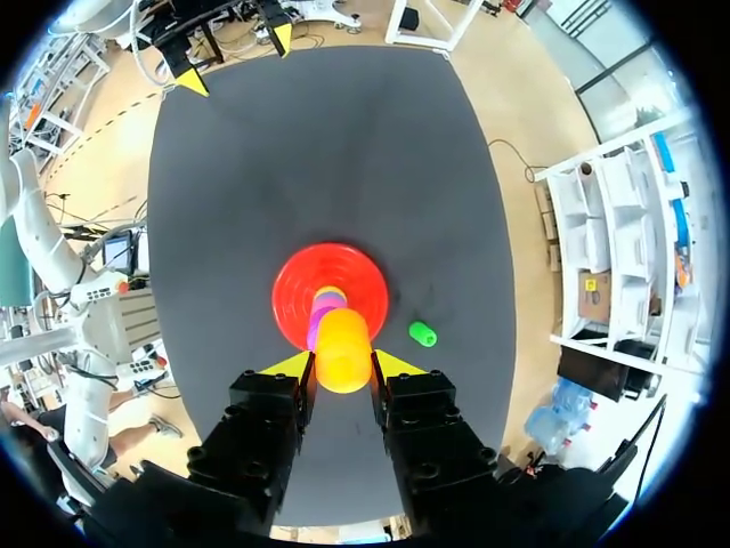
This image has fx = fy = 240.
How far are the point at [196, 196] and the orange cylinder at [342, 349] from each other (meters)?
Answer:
0.387 m
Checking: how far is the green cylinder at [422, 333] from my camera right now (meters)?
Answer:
0.336 m
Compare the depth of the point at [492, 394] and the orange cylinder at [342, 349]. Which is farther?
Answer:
the point at [492, 394]
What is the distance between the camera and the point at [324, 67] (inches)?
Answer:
13.9 in
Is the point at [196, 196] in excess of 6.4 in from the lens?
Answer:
yes
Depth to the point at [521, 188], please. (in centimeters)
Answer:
114.5 cm
